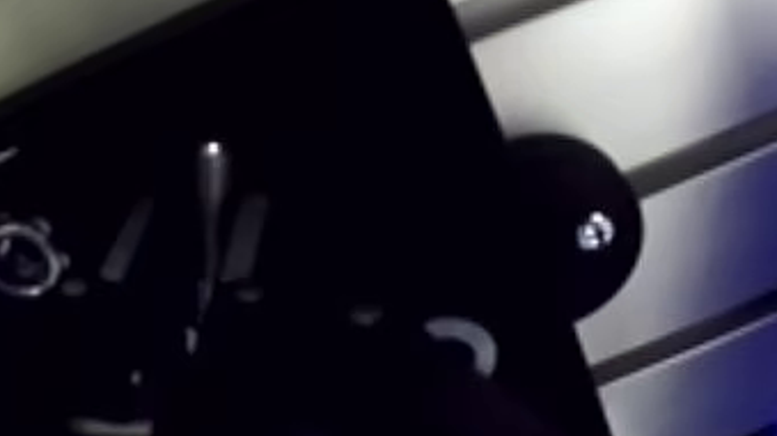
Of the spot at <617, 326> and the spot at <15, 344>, the spot at <617, 326> is lower.
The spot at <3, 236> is 1.6 centimeters above the table.
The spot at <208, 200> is 1.5 centimeters above the table.
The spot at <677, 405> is 0.0 centimeters above the table.
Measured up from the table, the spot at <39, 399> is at 8.2 centimeters.
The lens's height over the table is 16.6 centimeters.
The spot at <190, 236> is 2.1 centimeters above the table.
